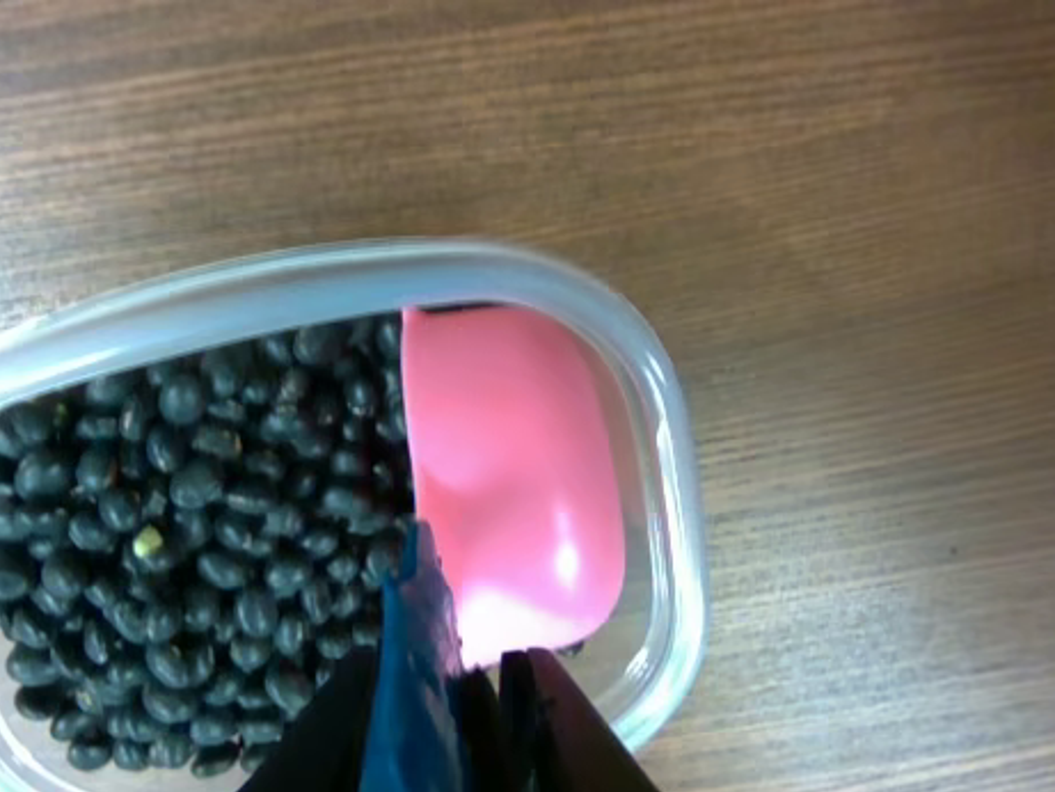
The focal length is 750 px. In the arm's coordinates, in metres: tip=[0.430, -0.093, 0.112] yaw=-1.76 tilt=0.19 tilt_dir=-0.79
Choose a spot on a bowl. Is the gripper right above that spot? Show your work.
Bowl: pixel (216, 305)
Where the gripper would land: (428, 526)
Error right in the image ≈ -0.037 m
Error up in the image ≈ 0.042 m
Image right, in the arm's axes = (cos(yaw), sin(yaw)) = (cos(-1.76), sin(-1.76)) = (-0.188, -0.982)
Image up, in the arm's axes = (-sin(yaw), cos(yaw)) = (0.982, -0.188)
Move = error right × image right + error up × image up = -0.037 × (-0.188, -0.982) + 0.042 × (0.982, -0.188) = (0.048, 0.028) m
Goal = tip + move = (0.430, -0.093) + (0.048, 0.028) = (0.478, -0.065) m
Length of the move = √(0.048² + 0.028²) = 0.056 m
Lined up (within 0.02 m)? 0.056 ≥ 0.02, so no
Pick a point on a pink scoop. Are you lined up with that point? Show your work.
Pink scoop: pixel (504, 420)
Where the gripper would land: (428, 526)
Error right in the image ≈ 0.014 m
Error up in the image ≈ 0.020 m
Image right, in the arm's axes = (cos(yaw), sin(yaw)) = (cos(-1.76), sin(-1.76)) = (-0.188, -0.982)
Image up, in the arm's axes = (-sin(yaw), cos(yaw)) = (0.982, -0.188)
Move = error right × image right + error up × image up = 0.014 × (-0.188, -0.982) + 0.020 × (0.982, -0.188) = (0.017, -0.018) m
Goal = tip + move = (0.430, -0.093) + (0.017, -0.018) = (0.447, -0.111) m
Length of the move = √(0.017² + (-0.018)²) = 0.025 m
Lined up (within 0.02 m)? 0.025 ≥ 0.02, so no
